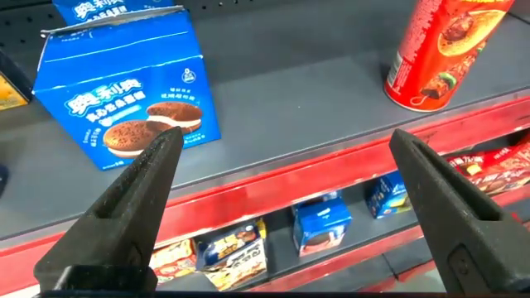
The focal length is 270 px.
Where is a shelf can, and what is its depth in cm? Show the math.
Location: (438, 50)
Edges: (410, 22), (472, 63)
Span in pixels = sqrt((472 - 410)**2 + (63 - 22)**2) = 74 px
Physical span ~ 6.5 cm
Distance = focal length * physical span / span in pixels = 270 * 6.5 / 74 = 23.7 cm
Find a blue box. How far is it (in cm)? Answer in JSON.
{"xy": [124, 91], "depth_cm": 19.0}
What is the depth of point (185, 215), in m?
0.225
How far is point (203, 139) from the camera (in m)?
0.248
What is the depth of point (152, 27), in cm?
21.1
